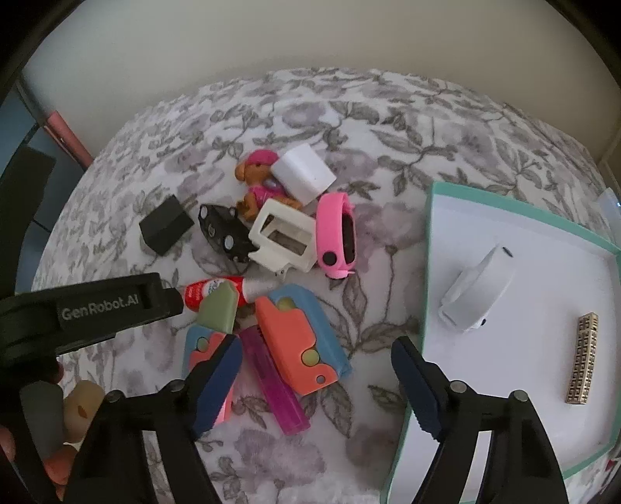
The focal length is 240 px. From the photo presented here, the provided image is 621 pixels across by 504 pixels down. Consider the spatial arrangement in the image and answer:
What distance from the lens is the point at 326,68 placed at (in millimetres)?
318

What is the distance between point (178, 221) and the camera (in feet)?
0.656

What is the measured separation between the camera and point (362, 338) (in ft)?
0.503

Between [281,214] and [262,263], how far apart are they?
38mm

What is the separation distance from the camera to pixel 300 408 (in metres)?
0.138

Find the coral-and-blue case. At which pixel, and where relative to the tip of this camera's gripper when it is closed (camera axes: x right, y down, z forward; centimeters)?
(301, 341), offset (-0.9, 0.5, 1.0)

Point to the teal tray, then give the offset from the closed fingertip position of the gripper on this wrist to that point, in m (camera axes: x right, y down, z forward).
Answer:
(427, 271), offset (0.067, -0.037, 0.005)

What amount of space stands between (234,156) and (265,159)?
0.091 meters

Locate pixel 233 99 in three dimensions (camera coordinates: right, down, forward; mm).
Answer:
(-145, -308, 324)

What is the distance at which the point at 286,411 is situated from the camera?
0.135m

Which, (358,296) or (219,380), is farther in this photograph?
(358,296)

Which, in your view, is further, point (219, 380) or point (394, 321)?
point (394, 321)

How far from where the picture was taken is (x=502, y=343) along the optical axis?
0.128 m

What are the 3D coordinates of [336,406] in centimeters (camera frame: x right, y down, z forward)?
(1.4, 8.7, 13.9)

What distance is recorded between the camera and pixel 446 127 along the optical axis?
20.3 cm

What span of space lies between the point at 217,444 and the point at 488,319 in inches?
8.70

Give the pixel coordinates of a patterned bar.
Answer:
[582, 359]

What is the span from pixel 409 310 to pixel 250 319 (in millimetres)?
114

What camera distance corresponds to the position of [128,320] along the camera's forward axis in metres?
0.073

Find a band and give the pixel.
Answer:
(479, 289)

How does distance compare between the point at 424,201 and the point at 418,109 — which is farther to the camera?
the point at 418,109
